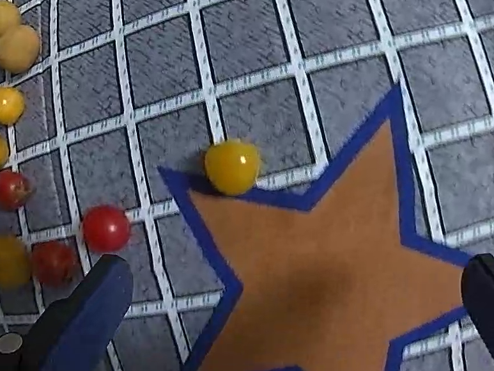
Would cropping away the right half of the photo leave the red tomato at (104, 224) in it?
yes

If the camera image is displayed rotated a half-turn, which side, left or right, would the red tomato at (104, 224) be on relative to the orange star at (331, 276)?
right

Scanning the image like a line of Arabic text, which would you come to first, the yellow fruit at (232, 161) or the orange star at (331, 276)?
the orange star

